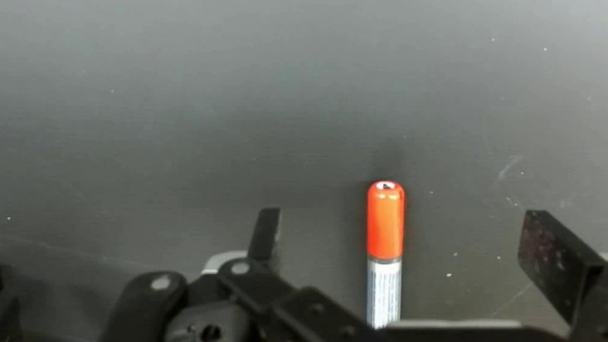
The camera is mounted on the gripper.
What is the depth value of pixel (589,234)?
Somewhere near 0.235 meters.
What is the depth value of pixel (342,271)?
Somewhere near 0.246 meters.
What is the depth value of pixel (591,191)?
Somewhere near 0.227 meters.
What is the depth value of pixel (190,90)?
Somewhere near 0.216 meters.
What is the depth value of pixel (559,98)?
Somewhere near 0.212 meters.
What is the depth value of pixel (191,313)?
Somewhere near 0.109 meters.
